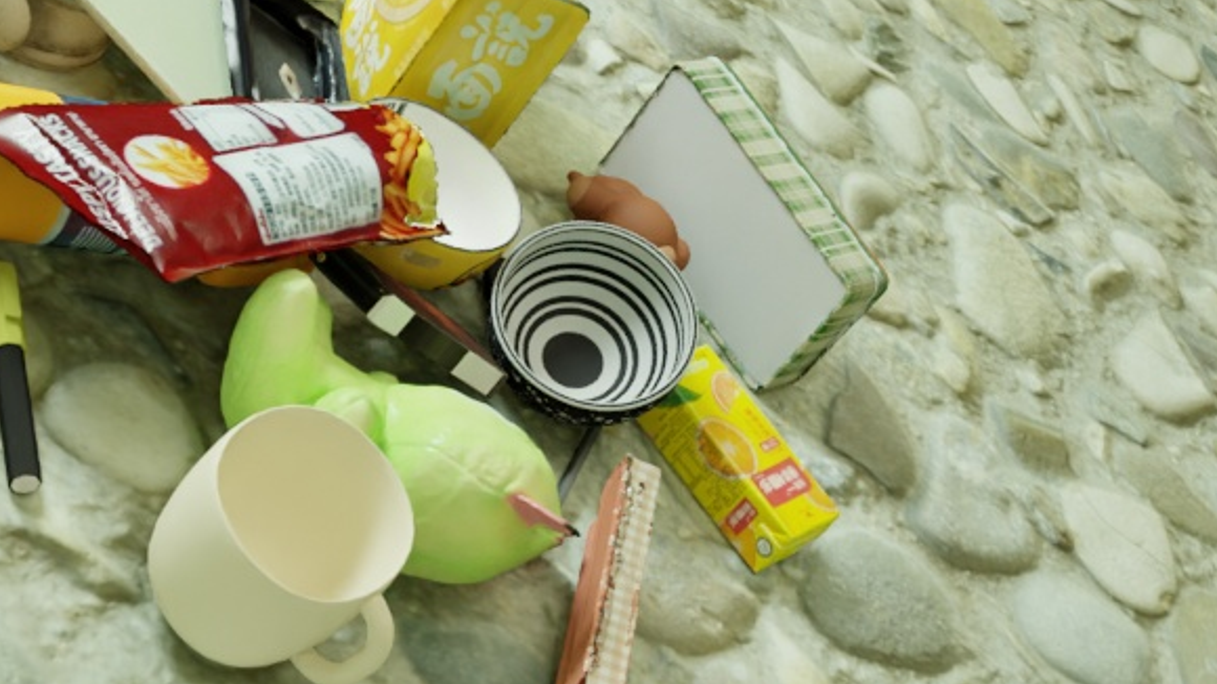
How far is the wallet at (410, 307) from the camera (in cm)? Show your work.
Opposite edges: (313, 256), (503, 379)
Physical size ≈ 12.1 cm
Size in pixels = √((503 - 313)² + (379 - 256)²) = 226 px
Focal length ≈ 1930 px
Distance = focal length · physical size / size in pixels = 1930 · 12.1 / 226 = 103.3 cm
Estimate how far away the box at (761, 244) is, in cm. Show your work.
Opposite edges: (647, 98), (832, 345)
Physical size ≈ 20.3 cm
Size in pixels = √((832 - 647)² + (345 - 98)²) = 309 px
Distance = focal length · physical size / size in pixels = 1930 · 20.3 / 309 = 126.8 cm
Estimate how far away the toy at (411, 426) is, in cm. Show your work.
Opposite edges: (251, 293), (551, 550)
Physical size ≈ 19.4 cm
Size in pixels = √((551 - 251)² + (550 - 293)²) = 395 px
Distance = focal length · physical size / size in pixels = 1930 · 19.4 / 395 = 94.8 cm
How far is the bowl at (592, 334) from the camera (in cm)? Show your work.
Opposite edges: (487, 321), (697, 321)
Physical size ≈ 12.1 cm
Size in pixels = 697 - 487 = 210 px
Distance = focal length · physical size / size in pixels = 1930 · 12.1 / 210 = 111.2 cm
